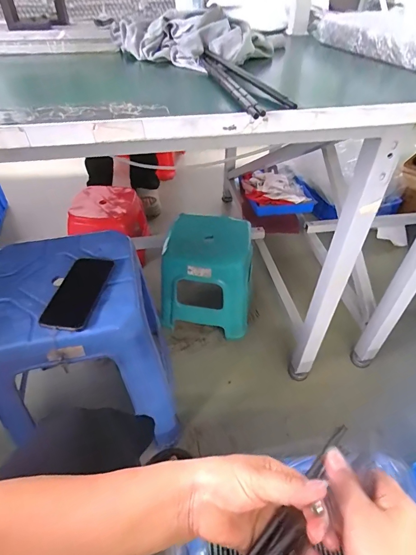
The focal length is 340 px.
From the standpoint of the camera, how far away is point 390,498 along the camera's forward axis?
0.277 metres

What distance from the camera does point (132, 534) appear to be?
0.282 m

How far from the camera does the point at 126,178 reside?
66.44 inches

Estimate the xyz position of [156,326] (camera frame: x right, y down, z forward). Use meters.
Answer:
(-0.126, 0.122, 0.836)

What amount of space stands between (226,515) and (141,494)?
0.247 feet

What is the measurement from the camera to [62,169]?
155.7 cm

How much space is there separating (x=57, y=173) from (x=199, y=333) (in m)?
1.089

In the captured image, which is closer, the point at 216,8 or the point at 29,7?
the point at 216,8

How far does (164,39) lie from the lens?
477 millimetres

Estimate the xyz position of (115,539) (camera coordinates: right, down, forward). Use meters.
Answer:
(-0.076, 0.215, 0.279)

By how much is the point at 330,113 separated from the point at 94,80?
45.4 cm

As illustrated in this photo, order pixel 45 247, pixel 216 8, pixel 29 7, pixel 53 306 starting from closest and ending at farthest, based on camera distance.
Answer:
1. pixel 216 8
2. pixel 53 306
3. pixel 45 247
4. pixel 29 7

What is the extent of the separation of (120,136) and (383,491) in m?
0.389

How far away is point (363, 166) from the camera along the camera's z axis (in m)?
0.530

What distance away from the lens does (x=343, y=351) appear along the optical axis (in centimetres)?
100.6

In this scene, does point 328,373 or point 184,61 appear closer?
point 184,61

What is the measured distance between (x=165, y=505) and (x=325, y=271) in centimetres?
52.3

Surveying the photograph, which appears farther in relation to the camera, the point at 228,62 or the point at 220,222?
the point at 220,222

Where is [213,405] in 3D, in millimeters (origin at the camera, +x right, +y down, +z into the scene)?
(15, 341, 901)

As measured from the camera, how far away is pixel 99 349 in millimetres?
560

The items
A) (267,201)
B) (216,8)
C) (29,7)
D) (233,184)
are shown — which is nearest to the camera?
(216,8)

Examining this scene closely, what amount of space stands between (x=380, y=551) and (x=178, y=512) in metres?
0.158

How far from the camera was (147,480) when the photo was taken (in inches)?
12.05
